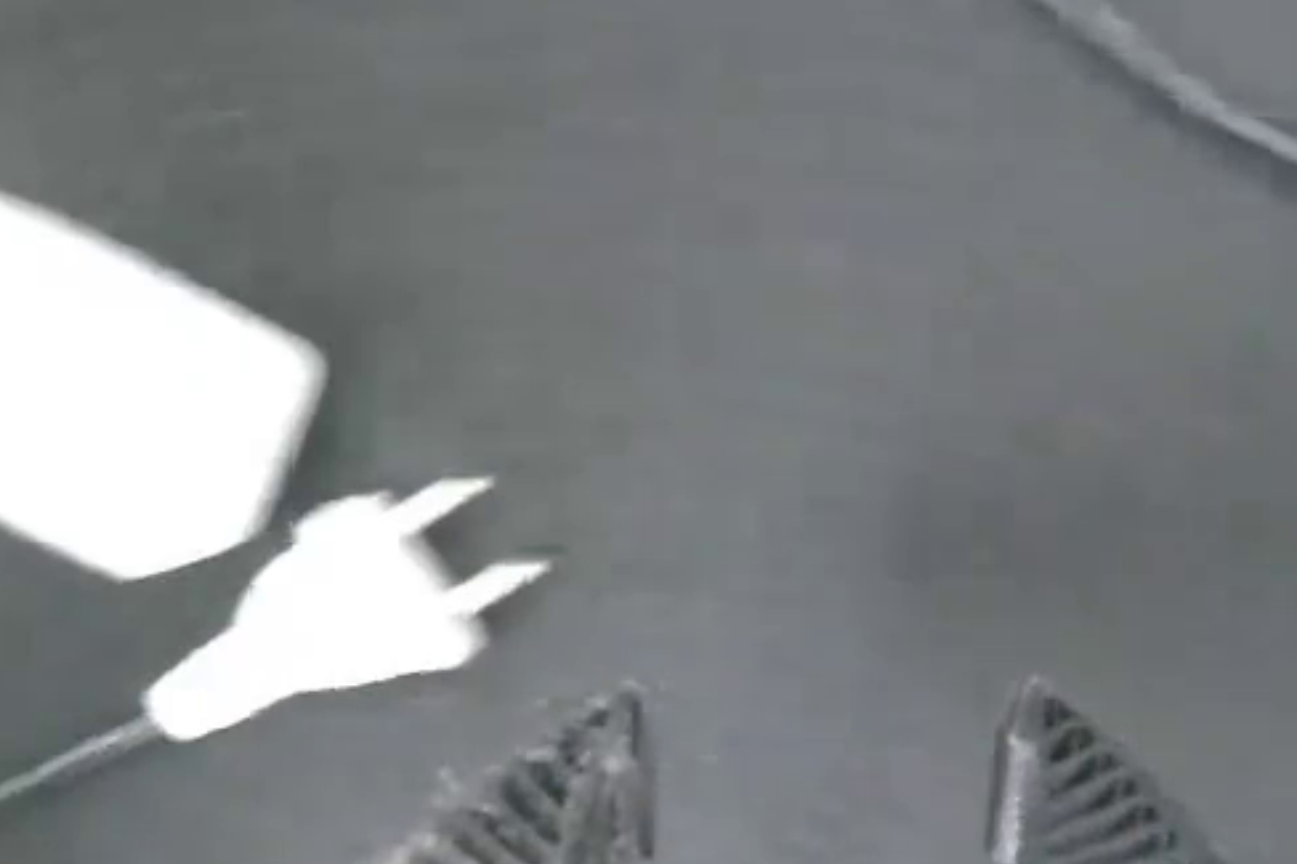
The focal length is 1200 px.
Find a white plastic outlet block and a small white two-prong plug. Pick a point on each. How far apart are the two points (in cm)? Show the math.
White plastic outlet block: pixel (99, 413), depth ≈ 15.6 cm
Small white two-prong plug: pixel (322, 612), depth ≈ 16.2 cm
Difference in the image plane ≈ 3.7 cm
Depth difference = 16.2 − 15.6 = 0.6 cm
Distance = √(difference in the image plane² + depth difference²) = √(3.7² + 0.6²) = 3.7 cm
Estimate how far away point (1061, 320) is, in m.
0.152
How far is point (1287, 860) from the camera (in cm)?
16.8
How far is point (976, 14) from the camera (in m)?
0.144
